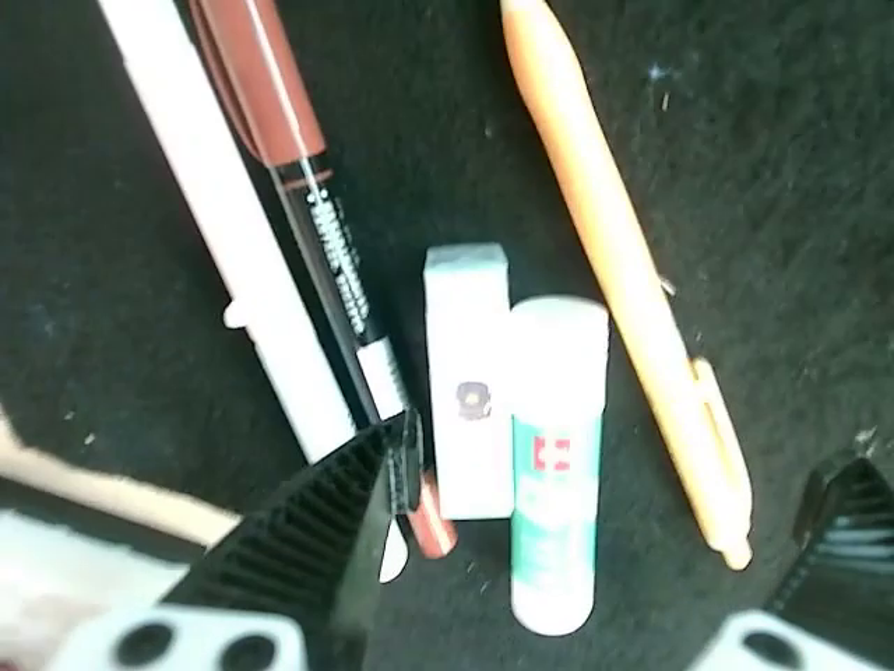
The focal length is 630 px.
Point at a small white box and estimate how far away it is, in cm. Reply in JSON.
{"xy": [470, 379], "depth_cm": 13.0}
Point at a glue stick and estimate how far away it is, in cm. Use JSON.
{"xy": [558, 462], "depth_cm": 13.4}
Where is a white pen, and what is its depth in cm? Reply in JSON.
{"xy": [224, 238], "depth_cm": 12.8}
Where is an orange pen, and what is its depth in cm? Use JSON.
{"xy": [620, 267], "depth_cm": 12.9}
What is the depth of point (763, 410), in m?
0.156
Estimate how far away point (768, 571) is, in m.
0.178
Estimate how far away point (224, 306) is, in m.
0.147
